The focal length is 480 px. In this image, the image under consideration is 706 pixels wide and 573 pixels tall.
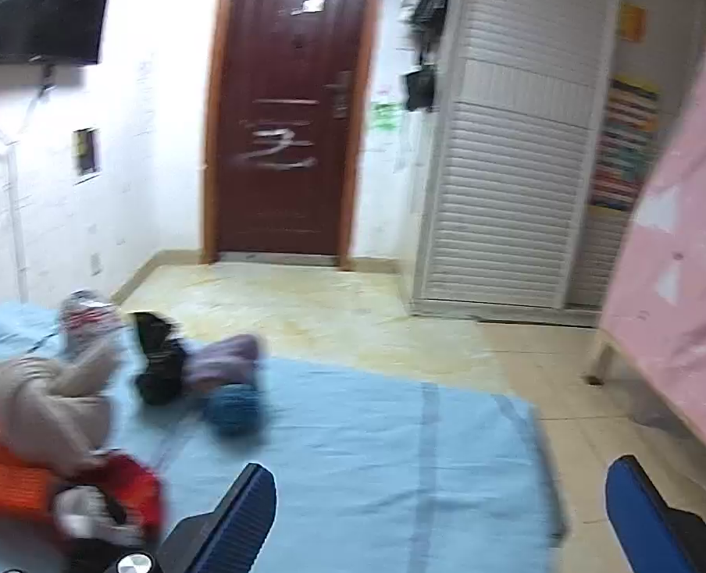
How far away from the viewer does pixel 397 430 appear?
1.048 feet

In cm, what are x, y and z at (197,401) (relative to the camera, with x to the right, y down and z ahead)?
(-11.8, 8.2, 33.6)

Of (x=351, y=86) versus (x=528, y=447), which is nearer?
(x=528, y=447)

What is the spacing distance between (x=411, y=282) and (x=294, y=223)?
2.795 feet

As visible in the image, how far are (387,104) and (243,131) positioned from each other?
2.680ft

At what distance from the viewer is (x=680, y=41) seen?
1.82 m

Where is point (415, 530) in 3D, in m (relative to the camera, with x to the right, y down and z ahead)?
(0.031, 0.133, 0.237)

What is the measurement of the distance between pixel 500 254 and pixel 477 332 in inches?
15.39

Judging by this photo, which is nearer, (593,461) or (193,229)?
(593,461)

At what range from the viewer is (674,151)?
4.709ft

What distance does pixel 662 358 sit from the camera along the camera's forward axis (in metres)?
1.34

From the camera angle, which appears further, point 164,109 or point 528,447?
point 164,109

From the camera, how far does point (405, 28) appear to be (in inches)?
91.91

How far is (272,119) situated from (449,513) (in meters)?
2.61

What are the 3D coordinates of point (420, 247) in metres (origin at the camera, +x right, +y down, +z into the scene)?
(0.307, -0.183, 2.188)

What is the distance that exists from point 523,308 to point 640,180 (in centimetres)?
93.1

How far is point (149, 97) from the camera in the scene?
2308mm

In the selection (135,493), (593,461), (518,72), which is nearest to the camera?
(135,493)

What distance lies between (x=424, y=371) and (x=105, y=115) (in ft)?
5.90

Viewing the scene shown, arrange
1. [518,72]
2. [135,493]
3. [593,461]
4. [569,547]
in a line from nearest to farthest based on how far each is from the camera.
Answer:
[135,493], [569,547], [593,461], [518,72]

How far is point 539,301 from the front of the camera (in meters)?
2.31

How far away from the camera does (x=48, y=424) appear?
20.7cm

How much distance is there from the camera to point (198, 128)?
8.287 ft
